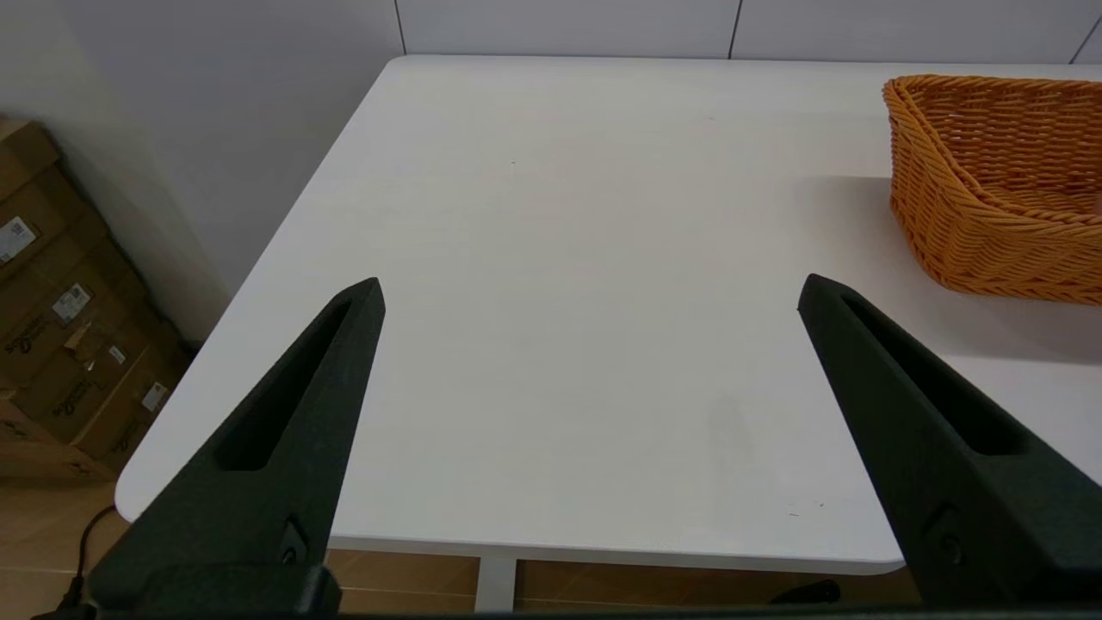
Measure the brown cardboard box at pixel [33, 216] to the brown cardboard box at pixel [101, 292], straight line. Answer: ~0.155 metres
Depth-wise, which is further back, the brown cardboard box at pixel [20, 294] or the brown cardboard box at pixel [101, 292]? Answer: the brown cardboard box at pixel [101, 292]
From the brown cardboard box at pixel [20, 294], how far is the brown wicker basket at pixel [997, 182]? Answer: ~1.145 metres
